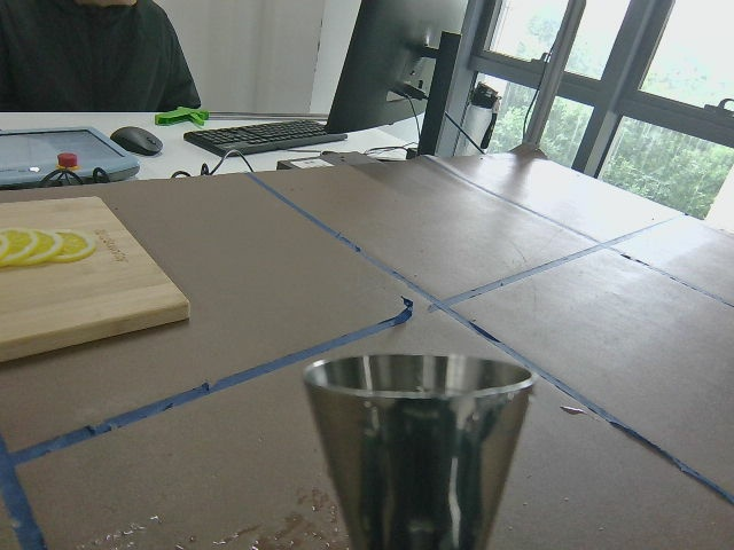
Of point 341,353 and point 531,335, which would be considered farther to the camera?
point 531,335

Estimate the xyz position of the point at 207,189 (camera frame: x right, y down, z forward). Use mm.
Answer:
(-216, -119, 717)

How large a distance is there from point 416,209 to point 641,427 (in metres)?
0.458

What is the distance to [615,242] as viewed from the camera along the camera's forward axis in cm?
85.9

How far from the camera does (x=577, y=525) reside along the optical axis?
344mm

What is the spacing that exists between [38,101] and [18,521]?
1321 mm

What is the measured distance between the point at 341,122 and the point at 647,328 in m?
0.619

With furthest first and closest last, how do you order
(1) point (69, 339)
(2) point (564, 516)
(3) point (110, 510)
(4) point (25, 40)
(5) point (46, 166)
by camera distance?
(4) point (25, 40) > (5) point (46, 166) > (1) point (69, 339) > (2) point (564, 516) > (3) point (110, 510)

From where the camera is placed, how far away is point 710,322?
2.159 feet

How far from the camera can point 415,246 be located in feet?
2.247

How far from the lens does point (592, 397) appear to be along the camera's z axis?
0.472 m

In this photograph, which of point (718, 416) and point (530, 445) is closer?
point (530, 445)

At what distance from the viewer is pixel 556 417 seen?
0.437 m

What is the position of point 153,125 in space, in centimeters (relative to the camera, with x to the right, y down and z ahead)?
(-50.7, -36.1, 125.9)

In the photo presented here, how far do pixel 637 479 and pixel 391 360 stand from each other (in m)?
0.266

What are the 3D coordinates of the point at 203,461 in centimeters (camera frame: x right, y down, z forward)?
(-10.2, 11.4, 33.2)

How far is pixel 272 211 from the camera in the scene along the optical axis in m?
0.695

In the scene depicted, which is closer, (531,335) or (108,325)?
(108,325)

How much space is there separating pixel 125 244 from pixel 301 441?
0.280 meters

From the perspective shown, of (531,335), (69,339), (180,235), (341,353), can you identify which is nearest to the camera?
(69,339)

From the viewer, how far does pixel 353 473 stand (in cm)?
19.0

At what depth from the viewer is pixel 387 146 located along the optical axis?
1.512 m
